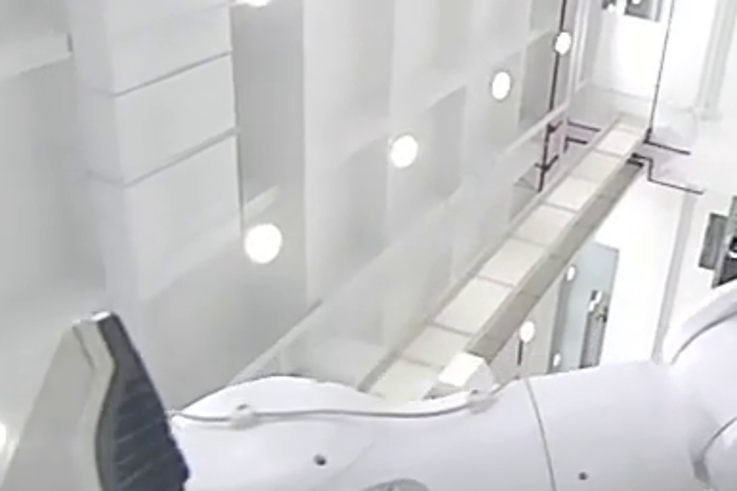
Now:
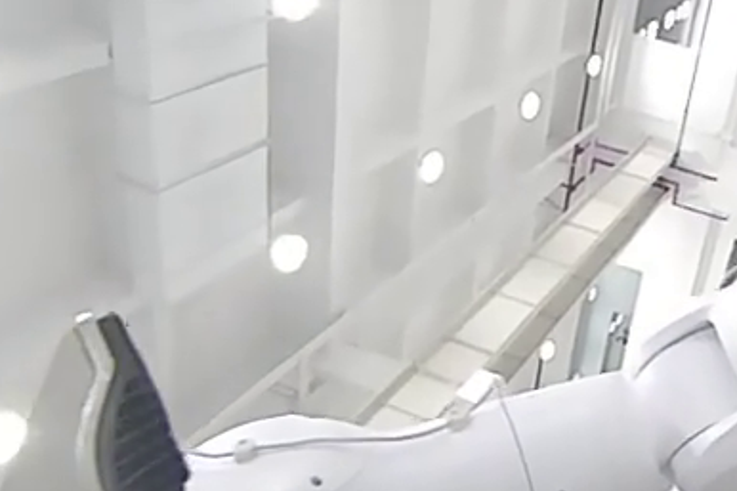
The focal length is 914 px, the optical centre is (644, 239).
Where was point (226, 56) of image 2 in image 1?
[189, 45]
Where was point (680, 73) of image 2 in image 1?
[650, 48]
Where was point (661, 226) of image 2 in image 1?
[637, 202]
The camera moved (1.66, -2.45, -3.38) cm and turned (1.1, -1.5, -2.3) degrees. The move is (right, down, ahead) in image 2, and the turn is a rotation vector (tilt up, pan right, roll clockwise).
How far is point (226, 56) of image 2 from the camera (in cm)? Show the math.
Same point in image 1: (189, 45)
Lens distortion: small
With the camera's turn undone = (189, 45) rotated by (-1.1, 1.5, 2.3) degrees = (228, 48)
Parallax in y = 48 - 56 = -8 px, too small to triangulate
Depth ≈ 421.0 cm
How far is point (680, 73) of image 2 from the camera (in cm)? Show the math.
Same point in image 1: (650, 48)
Lens distortion: small
With the camera's turn undone = (650, 48) rotated by (-1.1, 1.5, 2.3) degrees = (681, 67)
Parallax in y = 67 - 73 = -6 px, too small to triangulate
Depth ≈ 637.3 cm
